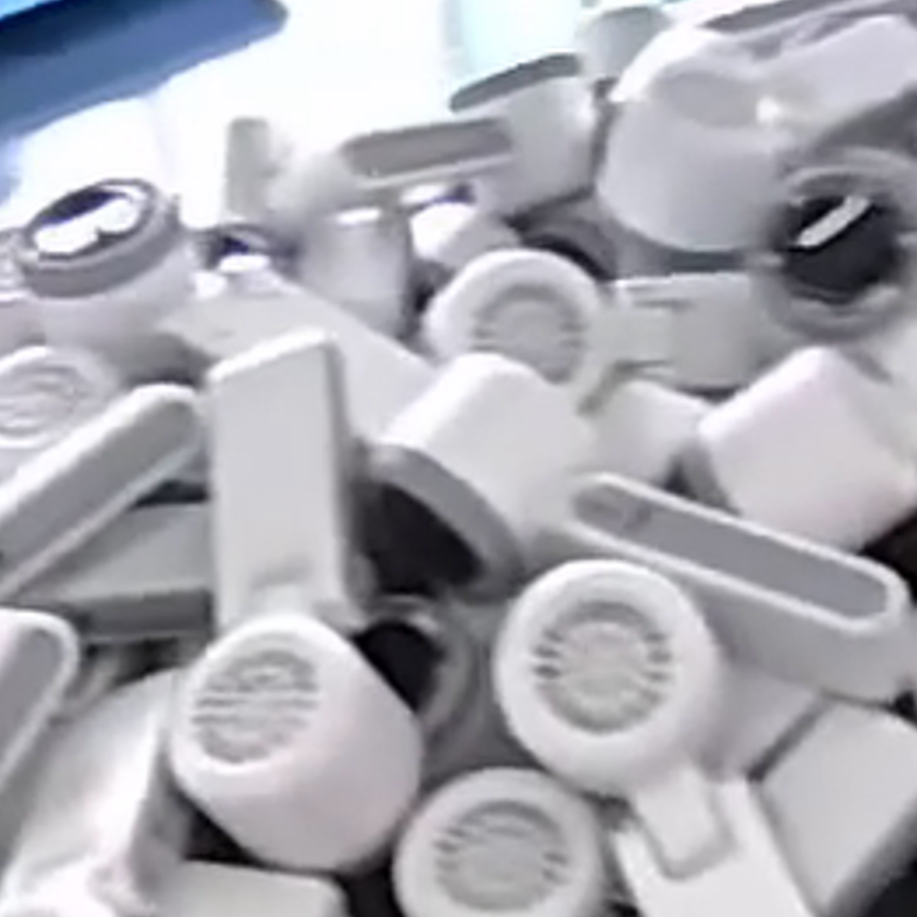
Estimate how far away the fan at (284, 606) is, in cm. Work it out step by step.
Endpoints: (224, 361), (337, 877)
Physical size ≈ 15.2 cm
Size in the image = √((337 − 224)² + (877 − 361)²) = 528 px
Focal length ≈ 2320 px
Depth = focal length × physical size / size in the image = 2320 × 15.2 / 528 = 66.8 cm
